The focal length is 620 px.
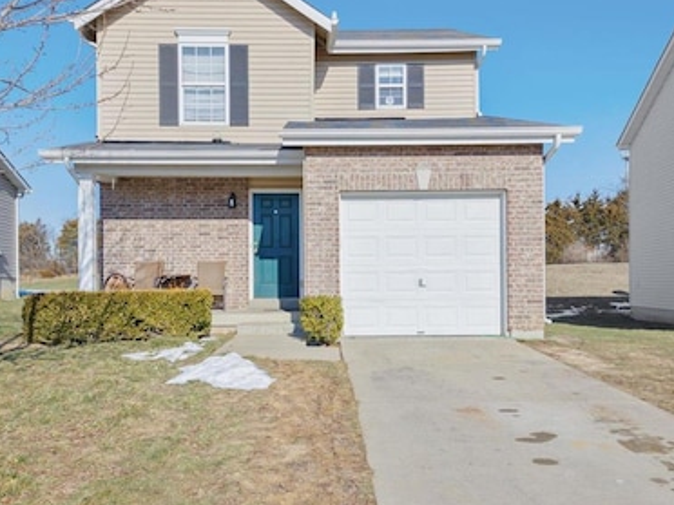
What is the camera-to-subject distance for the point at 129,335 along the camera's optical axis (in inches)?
365

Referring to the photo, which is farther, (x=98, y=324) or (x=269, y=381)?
(x=98, y=324)

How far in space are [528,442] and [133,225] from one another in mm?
9190

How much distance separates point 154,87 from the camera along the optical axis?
12705 mm

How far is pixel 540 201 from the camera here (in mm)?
10006

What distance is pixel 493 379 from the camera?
7.17m

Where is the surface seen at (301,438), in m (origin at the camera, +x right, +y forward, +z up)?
(-0.29, 4.91, -1.50)

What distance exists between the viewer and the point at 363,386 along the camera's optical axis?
6.76 metres

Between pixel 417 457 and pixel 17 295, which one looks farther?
pixel 17 295

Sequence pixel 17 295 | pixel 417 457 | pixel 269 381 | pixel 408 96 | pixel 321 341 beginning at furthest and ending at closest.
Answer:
pixel 17 295 > pixel 408 96 > pixel 321 341 > pixel 269 381 > pixel 417 457

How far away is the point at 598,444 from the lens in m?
4.97

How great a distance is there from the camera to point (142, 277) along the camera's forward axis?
37.4 feet

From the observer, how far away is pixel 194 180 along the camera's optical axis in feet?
40.2

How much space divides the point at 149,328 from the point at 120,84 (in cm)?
594

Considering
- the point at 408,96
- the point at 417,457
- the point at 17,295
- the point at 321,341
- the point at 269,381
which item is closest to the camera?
the point at 417,457

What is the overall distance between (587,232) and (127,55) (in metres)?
33.2

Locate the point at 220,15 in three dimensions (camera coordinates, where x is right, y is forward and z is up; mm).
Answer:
(-2427, 12992, 4881)

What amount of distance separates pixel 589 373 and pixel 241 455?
4971 mm

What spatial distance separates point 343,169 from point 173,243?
164 inches

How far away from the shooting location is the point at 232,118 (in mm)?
12761

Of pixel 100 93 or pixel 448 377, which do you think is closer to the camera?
pixel 448 377

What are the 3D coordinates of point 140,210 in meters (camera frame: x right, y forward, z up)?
(-3.87, 12.08, 0.81)

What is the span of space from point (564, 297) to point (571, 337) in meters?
17.1
